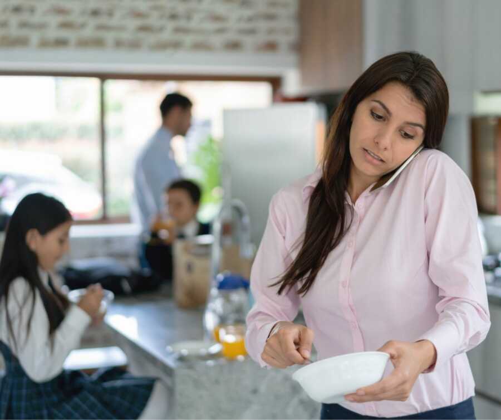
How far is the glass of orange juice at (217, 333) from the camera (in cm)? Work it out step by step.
Opposite edges: (218, 325), (217, 341)
Physical size ≈ 5.1 cm
Apparent size = √((218 - 217)² + (341 - 325)²) = 16 px
Focal length ≈ 810 px
Distance from the camera = focal length · physical size / apparent size = 810 · 5.1 / 16 = 258.2 cm
